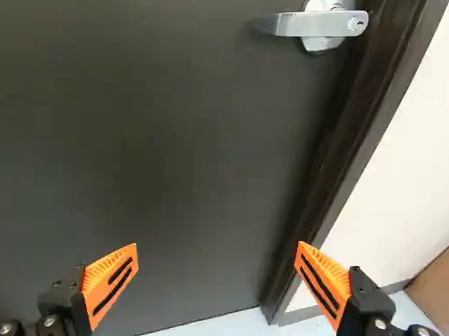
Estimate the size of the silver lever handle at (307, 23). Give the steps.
Actual size ≈ 14.5 cm
Edge pixels: (253, 23), (367, 23)
Size in the image = 367 − 253 = 114 px
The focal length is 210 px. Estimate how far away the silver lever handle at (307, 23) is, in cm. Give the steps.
Depth = focal length × actual size / size in the image = 210 × 14.5 / 114 = 26.7 cm
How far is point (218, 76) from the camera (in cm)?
32.7
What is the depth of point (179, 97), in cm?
33.2
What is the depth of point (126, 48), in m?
0.280
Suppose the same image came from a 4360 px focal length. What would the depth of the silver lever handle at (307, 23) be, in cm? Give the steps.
Depth = focal length × actual size / size in the image = 4360 × 14.5 / 114 = 554.6 cm
